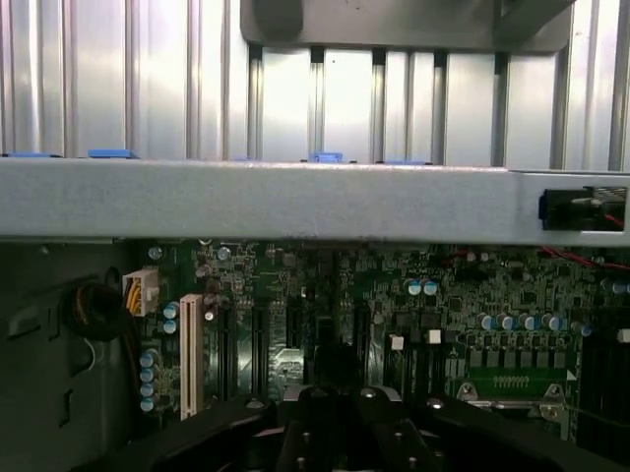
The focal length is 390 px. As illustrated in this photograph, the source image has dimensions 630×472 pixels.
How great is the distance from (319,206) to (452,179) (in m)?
0.029

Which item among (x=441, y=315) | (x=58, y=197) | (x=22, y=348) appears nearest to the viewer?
(x=58, y=197)

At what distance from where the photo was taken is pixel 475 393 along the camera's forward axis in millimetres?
240

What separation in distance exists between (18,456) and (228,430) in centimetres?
12.2

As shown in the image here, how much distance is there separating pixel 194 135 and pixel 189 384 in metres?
0.154

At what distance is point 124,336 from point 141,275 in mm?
41

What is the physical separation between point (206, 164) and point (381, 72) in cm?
20.2

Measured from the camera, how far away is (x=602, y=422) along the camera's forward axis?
0.241m

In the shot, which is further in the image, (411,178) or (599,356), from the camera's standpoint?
(599,356)

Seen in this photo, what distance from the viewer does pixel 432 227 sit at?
84mm

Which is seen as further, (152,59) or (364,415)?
(152,59)

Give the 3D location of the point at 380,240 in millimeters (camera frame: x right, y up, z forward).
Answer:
(14, 0, 84)

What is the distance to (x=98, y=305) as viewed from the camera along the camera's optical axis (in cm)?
18.6

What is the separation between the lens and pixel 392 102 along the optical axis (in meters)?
0.250

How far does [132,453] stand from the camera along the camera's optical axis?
78mm

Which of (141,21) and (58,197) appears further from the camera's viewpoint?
(141,21)

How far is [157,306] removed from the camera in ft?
0.768

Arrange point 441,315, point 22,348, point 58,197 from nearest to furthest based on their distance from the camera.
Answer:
point 58,197, point 22,348, point 441,315

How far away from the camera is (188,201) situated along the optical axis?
0.082m

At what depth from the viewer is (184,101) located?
0.808 feet

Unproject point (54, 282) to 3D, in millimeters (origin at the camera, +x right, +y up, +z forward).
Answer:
(-114, -19, 168)

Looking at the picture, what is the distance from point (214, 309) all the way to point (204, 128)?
115mm

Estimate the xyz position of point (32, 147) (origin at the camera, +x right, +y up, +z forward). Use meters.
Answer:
(-0.179, 0.059, 0.243)
